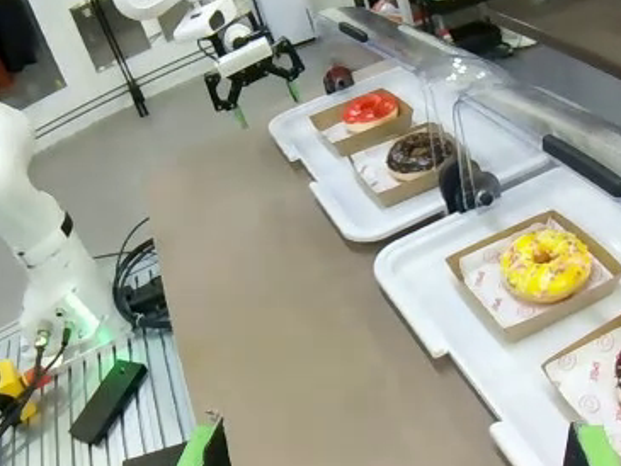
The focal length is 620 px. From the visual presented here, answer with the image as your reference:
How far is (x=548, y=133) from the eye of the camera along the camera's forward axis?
489mm

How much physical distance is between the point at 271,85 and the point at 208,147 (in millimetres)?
2685

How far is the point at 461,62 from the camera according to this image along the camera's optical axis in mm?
692

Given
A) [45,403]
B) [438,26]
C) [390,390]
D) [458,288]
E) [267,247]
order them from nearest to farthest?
1. [390,390]
2. [458,288]
3. [267,247]
4. [45,403]
5. [438,26]

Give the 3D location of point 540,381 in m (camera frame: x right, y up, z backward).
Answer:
(0.203, -0.132, -0.512)

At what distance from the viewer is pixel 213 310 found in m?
0.756

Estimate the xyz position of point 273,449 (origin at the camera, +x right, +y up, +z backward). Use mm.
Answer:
(-38, -203, -557)

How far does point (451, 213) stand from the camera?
72.1cm

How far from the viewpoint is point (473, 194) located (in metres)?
0.679

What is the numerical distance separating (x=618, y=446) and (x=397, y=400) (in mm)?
210

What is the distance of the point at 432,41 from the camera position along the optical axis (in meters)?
0.789

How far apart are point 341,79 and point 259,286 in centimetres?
48.5

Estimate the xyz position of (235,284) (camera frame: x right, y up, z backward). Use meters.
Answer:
(-0.096, -0.065, -0.783)

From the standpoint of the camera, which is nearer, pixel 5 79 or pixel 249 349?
pixel 249 349

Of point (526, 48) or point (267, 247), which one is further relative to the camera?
point (526, 48)

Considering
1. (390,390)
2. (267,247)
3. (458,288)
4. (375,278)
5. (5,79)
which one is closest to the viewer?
(390,390)

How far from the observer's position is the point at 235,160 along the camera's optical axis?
106.6cm

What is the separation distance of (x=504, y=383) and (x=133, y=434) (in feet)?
1.796

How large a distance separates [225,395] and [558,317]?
1.148ft

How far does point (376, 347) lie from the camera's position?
621mm

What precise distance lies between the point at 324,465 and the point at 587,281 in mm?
313

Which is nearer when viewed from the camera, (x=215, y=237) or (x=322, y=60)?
(x=215, y=237)

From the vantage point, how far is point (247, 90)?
12.473 feet
